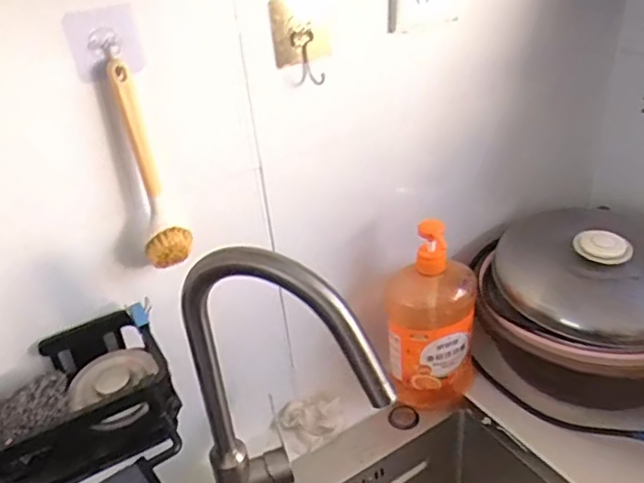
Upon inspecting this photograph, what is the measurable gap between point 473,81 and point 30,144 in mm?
565

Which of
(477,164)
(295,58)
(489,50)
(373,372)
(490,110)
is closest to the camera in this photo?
(373,372)

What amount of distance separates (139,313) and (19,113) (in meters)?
0.211

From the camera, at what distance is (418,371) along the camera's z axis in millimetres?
762

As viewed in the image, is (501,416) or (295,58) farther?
(501,416)

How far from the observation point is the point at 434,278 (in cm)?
72.1

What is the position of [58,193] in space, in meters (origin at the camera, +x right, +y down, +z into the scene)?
(-0.239, -0.044, 0.523)

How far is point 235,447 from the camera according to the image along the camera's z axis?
2.042 feet

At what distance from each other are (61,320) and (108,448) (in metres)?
0.138

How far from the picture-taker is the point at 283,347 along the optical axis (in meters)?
0.810

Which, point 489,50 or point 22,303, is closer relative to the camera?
point 22,303

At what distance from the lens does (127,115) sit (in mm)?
502

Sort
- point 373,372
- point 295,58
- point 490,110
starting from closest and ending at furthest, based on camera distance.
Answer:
point 373,372
point 295,58
point 490,110

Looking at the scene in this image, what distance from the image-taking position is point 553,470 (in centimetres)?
70.5

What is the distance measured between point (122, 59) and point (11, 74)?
0.088 metres

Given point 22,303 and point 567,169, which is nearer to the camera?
point 22,303

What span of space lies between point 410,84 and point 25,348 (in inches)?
24.62

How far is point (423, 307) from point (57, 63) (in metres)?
0.510

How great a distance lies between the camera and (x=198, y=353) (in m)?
0.541

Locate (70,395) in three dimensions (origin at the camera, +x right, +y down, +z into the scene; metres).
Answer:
(-0.231, 0.142, 0.530)

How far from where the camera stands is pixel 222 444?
60.7cm

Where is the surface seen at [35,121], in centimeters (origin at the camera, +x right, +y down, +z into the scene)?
(-24.5, -10.3, 49.2)

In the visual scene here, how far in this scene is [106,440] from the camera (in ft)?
1.670
